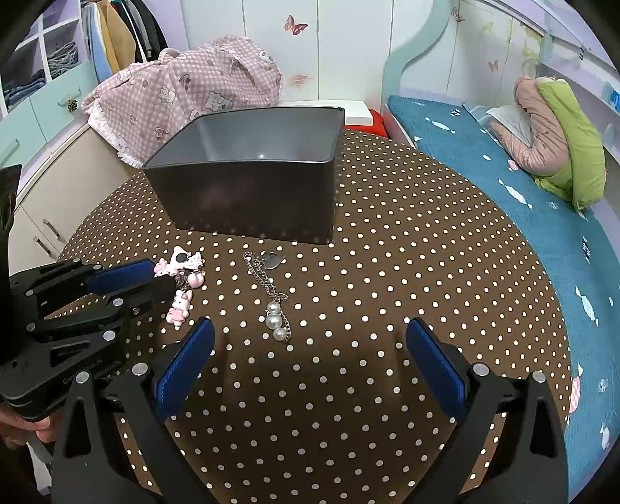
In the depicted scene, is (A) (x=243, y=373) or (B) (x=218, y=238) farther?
(B) (x=218, y=238)

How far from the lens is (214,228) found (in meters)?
0.18

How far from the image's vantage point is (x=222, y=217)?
0.17 m

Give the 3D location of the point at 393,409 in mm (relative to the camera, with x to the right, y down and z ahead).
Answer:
(45, 85, 103)

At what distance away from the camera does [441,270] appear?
153 millimetres

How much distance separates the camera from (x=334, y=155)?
0.12 meters

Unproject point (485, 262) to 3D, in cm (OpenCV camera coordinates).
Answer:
(14.0, 0.8, 15.3)

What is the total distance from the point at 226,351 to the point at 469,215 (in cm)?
22.5

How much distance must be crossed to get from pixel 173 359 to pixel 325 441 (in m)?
0.09

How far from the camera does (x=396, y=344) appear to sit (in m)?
0.13

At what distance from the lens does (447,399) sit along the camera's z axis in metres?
0.06

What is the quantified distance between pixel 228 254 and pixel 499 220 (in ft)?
0.82

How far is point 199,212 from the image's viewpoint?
0.17 m

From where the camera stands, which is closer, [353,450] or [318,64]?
[353,450]

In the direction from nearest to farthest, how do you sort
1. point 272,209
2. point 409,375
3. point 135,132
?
point 409,375 < point 272,209 < point 135,132

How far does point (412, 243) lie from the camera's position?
6.68 inches

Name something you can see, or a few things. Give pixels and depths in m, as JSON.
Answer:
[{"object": "cloth", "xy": [388, 271], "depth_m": 0.156}, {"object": "charms", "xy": [182, 279], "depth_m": 0.154}]

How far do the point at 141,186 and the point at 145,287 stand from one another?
199 mm
